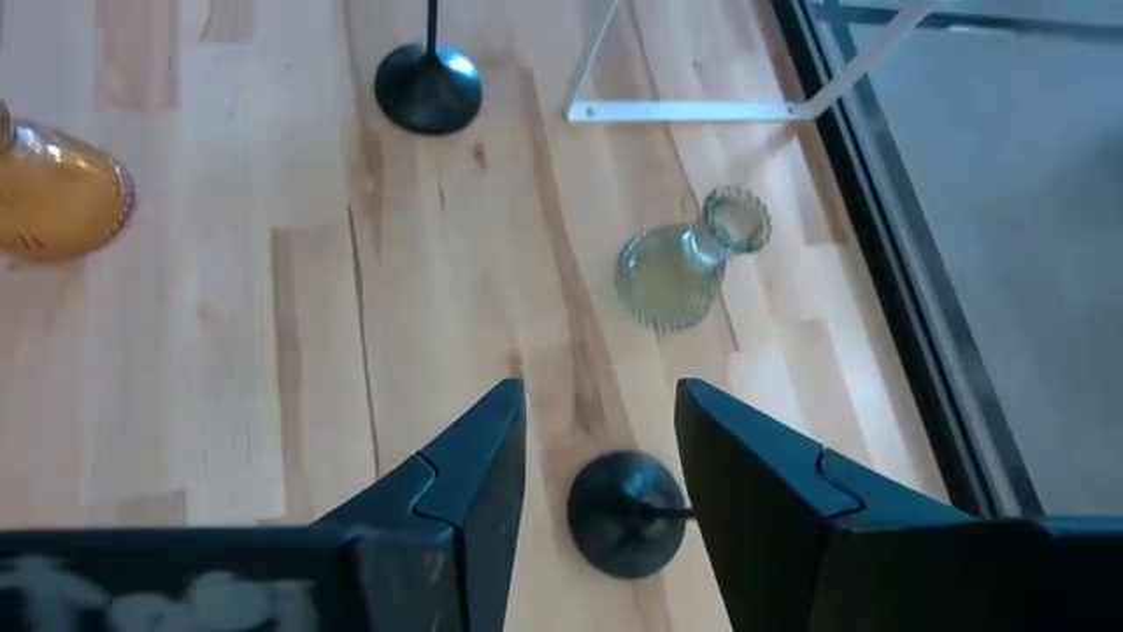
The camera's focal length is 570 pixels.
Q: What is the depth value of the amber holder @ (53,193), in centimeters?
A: Around 27.3 centimeters.
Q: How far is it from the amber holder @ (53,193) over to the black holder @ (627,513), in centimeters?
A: Straight line: 32.8 centimeters.
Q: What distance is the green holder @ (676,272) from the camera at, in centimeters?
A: I'd estimate 33.2 centimeters.
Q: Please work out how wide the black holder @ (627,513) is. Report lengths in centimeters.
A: 6.8 centimeters
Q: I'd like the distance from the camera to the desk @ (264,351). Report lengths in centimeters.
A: 30.2 centimeters from the camera.
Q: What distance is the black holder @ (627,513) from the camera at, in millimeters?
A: Somewhere near 306 millimeters.
